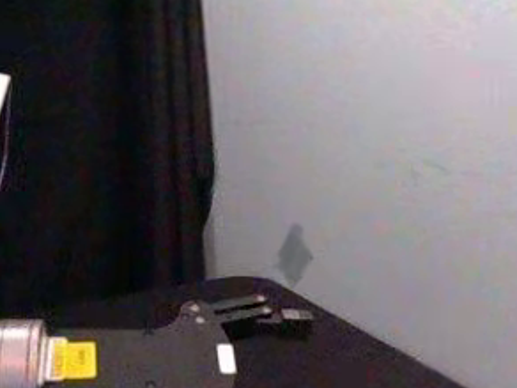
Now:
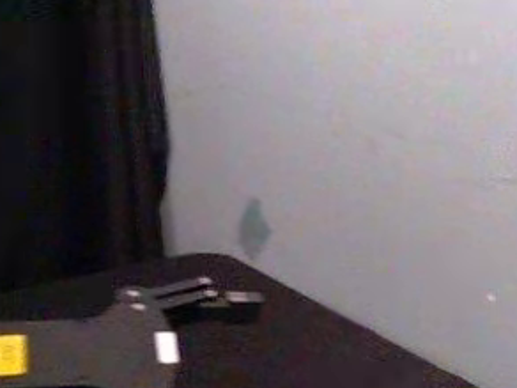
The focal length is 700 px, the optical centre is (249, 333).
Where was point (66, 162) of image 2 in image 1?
[115, 184]
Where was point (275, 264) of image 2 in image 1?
[315, 289]
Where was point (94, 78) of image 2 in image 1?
[146, 105]
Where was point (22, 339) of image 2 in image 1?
[94, 345]
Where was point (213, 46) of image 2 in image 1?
[262, 78]
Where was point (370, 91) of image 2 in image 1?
[415, 125]
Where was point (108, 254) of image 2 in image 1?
[152, 273]
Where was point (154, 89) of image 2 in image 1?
[203, 117]
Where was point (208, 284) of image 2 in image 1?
[263, 302]
